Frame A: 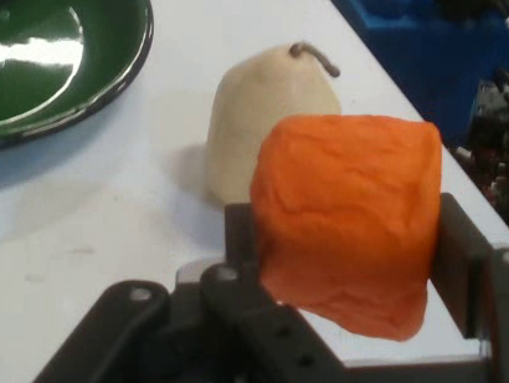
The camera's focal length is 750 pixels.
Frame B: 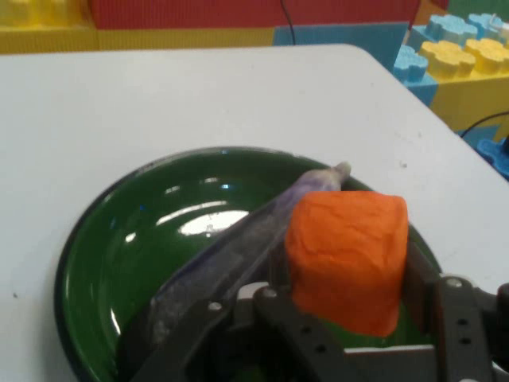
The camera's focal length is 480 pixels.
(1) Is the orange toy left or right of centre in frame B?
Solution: right
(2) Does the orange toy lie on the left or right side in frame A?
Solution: right
